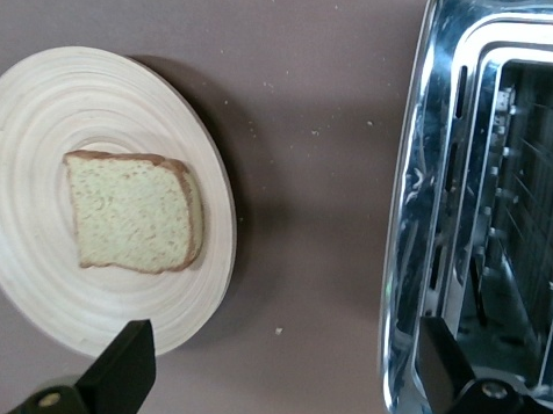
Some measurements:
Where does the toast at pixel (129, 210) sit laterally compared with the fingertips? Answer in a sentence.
The off-center distance of the toast at pixel (129, 210) from the gripper centerline is 15.9 cm to the left.
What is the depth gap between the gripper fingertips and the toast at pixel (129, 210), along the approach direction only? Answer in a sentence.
The approach depth from the fingertips to the toast at pixel (129, 210) is about 25.1 cm.
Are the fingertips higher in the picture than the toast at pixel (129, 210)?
No.
